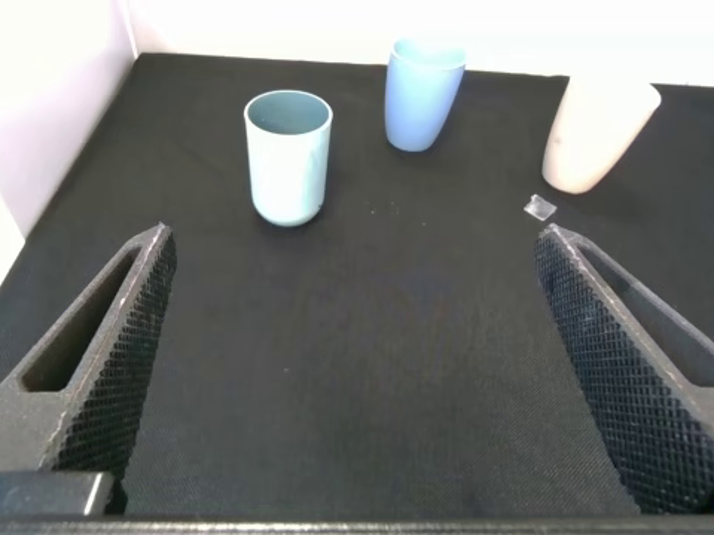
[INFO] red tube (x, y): Not found.
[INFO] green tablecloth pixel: Green tablecloth not visible.
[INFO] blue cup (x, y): (421,94)
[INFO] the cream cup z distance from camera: 45.6 centimeters.
